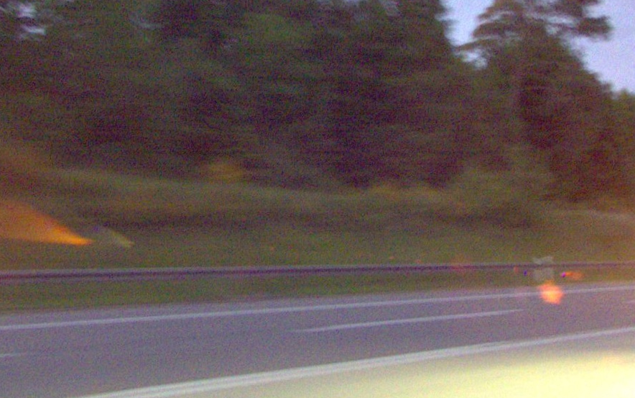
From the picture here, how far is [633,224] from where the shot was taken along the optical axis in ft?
161

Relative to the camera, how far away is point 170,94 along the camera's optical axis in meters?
33.0

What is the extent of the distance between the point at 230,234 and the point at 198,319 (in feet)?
37.1

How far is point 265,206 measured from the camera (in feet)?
90.7

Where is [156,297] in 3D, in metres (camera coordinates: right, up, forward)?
(-4.10, -2.43, 18.09)

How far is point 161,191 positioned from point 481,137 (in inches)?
1230

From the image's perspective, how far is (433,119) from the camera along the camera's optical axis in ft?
159

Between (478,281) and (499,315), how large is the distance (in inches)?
436

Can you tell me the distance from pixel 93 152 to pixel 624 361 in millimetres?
27030

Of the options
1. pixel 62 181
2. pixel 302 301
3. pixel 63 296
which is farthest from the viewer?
pixel 62 181

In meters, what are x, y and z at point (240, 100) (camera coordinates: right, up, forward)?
(-4.12, 5.04, 38.66)

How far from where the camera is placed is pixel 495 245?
1367 inches

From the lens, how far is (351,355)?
30.9 feet

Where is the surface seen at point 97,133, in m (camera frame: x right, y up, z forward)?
(-10.12, 2.86, 32.92)

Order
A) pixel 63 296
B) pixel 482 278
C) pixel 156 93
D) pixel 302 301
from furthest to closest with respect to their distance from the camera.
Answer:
pixel 156 93
pixel 482 278
pixel 302 301
pixel 63 296

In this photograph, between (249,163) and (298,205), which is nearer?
(298,205)

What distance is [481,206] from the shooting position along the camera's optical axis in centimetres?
3706

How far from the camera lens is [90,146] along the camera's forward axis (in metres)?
30.4

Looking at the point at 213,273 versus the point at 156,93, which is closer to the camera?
the point at 213,273

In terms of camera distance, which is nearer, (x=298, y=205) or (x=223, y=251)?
(x=223, y=251)

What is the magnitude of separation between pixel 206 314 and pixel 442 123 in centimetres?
3521

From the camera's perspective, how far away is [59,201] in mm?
22290

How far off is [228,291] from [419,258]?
12289 mm
